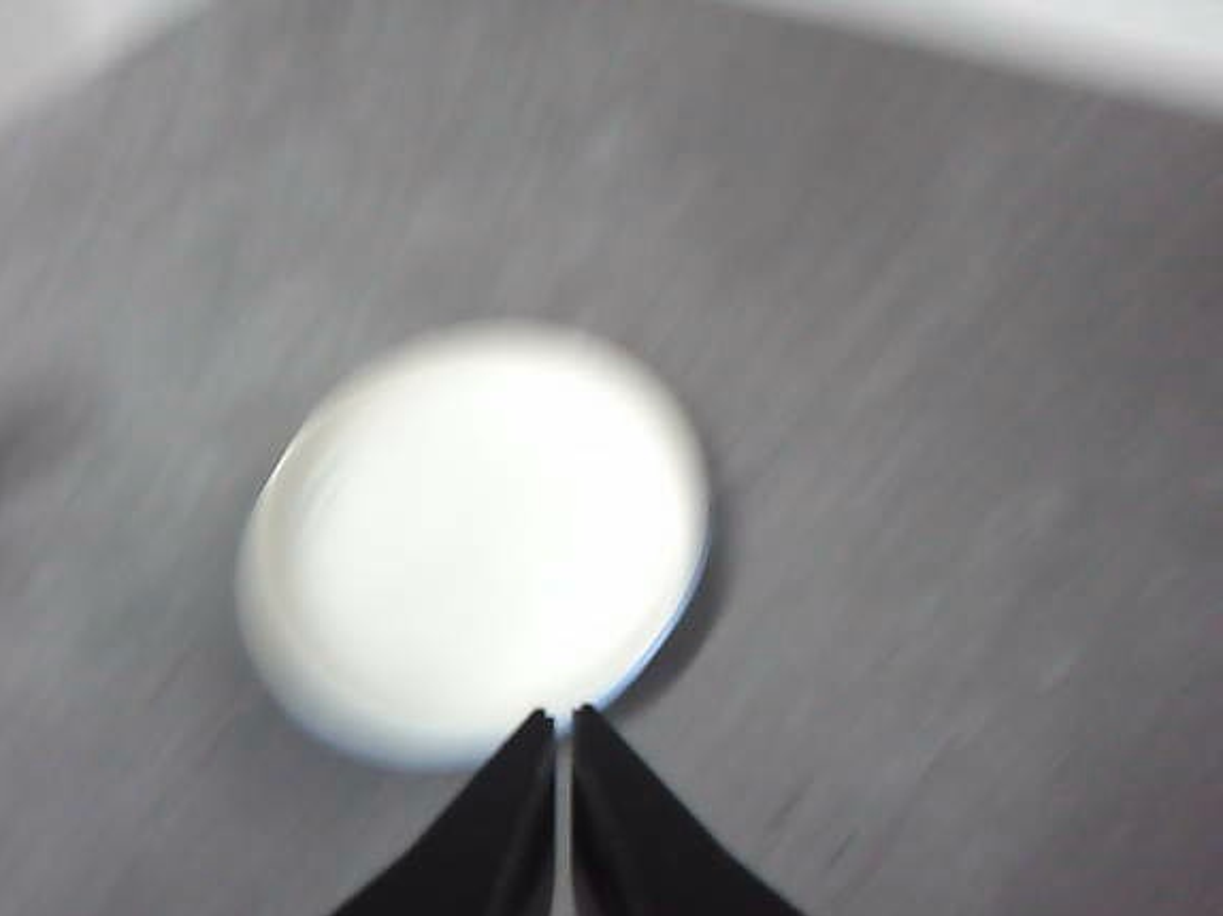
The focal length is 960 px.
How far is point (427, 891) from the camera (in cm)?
8.0
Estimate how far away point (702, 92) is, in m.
0.673
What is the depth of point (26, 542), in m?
0.492
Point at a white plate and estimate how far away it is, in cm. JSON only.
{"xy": [471, 552], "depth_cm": 45.3}
